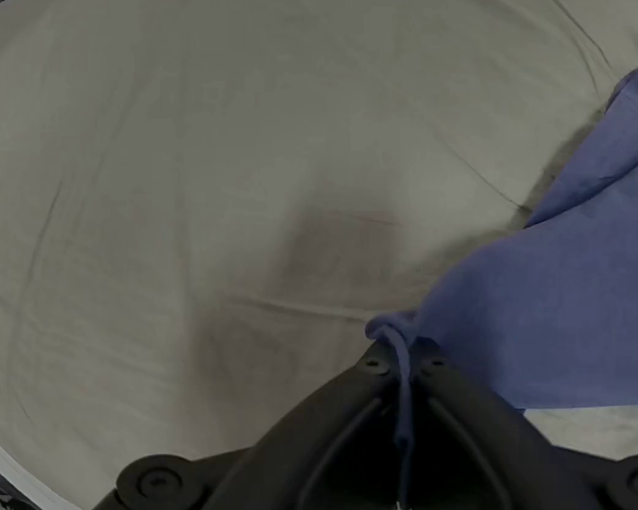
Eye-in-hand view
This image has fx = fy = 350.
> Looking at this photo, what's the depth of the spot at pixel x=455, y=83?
Approximately 17.3 centimeters.
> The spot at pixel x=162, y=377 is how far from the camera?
Approximately 12.8 centimeters.
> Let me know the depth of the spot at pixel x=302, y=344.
Approximately 12.9 centimeters.
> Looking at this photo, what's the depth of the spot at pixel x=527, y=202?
Approximately 14.0 centimeters.
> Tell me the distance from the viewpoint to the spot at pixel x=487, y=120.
Approximately 16.0 centimeters.
